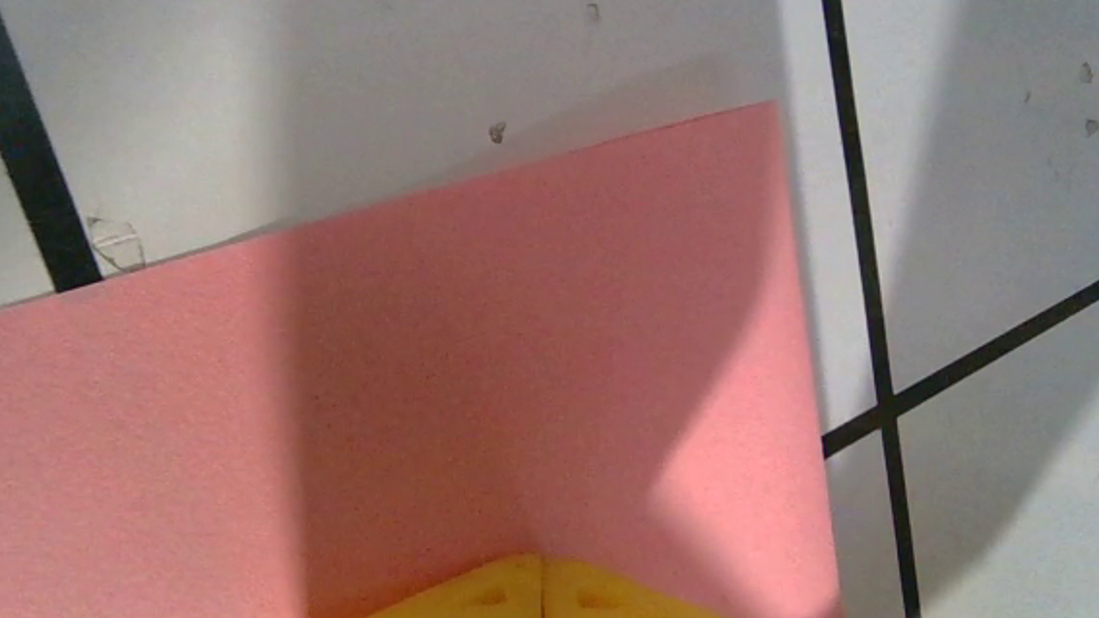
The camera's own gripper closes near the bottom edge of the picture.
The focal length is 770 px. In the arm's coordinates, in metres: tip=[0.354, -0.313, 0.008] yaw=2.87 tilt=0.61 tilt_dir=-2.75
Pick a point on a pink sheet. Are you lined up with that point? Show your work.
Pink sheet: pixel (179, 467)
Where the gripper would land if lowered straight down: (531, 595)
Offset right in the image ~ -0.039 m
Offset up in the image ~ 0.021 m
Image right, in the arm's axes = (cos(yaw), sin(yaw)) = (cos(2.87), sin(2.87)) = (-0.963, 0.268)
Image up, in the arm's axes = (-sin(yaw), cos(yaw)) = (-0.268, -0.963)
Move = offset right * image right + offset up * image up = -0.039 * (-0.963, 0.268) + 0.021 * (-0.268, -0.963) = (0.032, -0.031) m
Goal = tip + move = (0.354, -0.313) + (0.032, -0.031) = (0.386, -0.344) m
Distance to move = sqrt(0.032**2 + (-0.031)**2) = 0.045 m
Lined up (within 0.02 m)? 0.045 >= 0.02, so no
